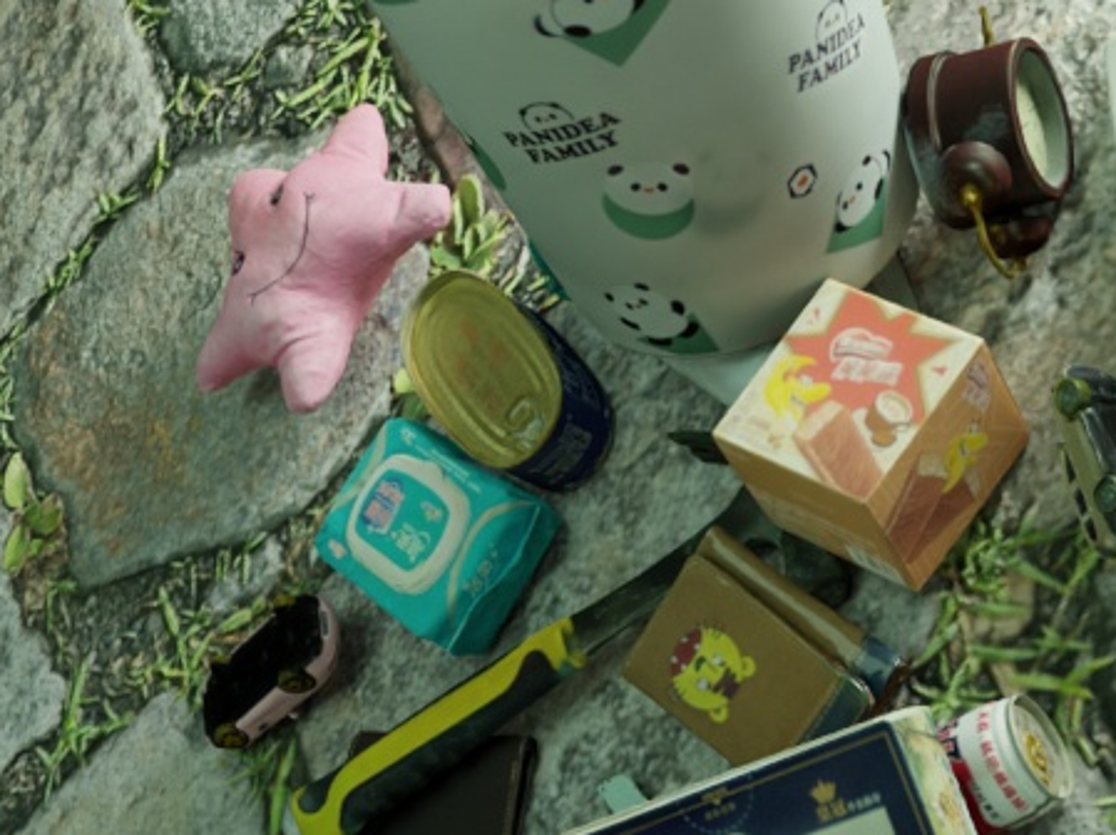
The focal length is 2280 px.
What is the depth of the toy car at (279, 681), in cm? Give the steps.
Opposite edges: (206, 733), (336, 617)
True span ≈ 9.7 cm
Span in the image = √((336 - 206)² + (733 - 617)²) = 174 px
Distance from the camera = focal length · true span / span in the image = 2280 · 9.7 / 174 = 127.1 cm
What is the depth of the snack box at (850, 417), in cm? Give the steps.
Opposite edges: (952, 325), (798, 536)
True span ≈ 11.7 cm
Span in the image = √((952 - 798)² + (536 - 325)²) = 261 px
Distance from the camera = focal length · true span / span in the image = 2280 · 11.7 / 261 = 102.2 cm
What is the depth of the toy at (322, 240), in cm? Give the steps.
Opposite edges: (383, 117), (199, 386)
True span ≈ 19.0 cm
Span in the image = √((383 - 199)² + (386 - 117)²) = 326 px
Distance from the camera = focal length · true span / span in the image = 2280 · 19.0 / 326 = 132.9 cm
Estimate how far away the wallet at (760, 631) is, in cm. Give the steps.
Opposite edges: (681, 567), (877, 709)
True span ≈ 11.1 cm
Span in the image = √((877 - 681)² + (709 - 567)²) = 242 px
Distance from the camera = focal length · true span / span in the image = 2280 · 11.1 / 242 = 104.6 cm
